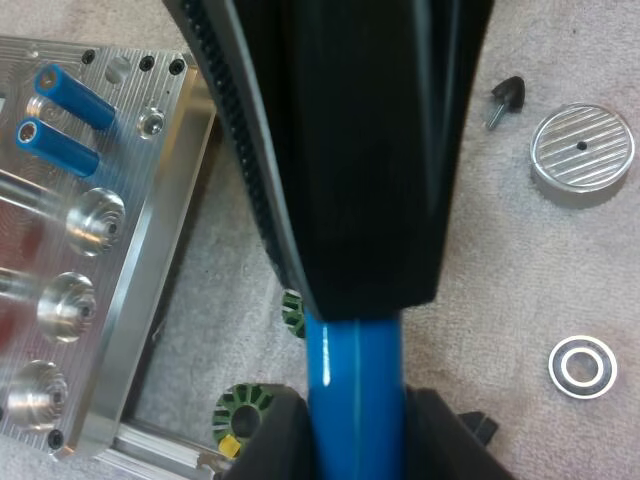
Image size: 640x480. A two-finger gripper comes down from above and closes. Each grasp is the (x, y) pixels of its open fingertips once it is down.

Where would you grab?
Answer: [[62, 130], [72, 177]]

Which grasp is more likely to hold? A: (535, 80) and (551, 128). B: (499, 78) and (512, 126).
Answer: B

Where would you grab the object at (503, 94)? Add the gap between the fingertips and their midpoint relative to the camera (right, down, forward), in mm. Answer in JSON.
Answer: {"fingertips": [[484, 85], [537, 113]], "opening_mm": 35, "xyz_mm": [101, -86, 346]}

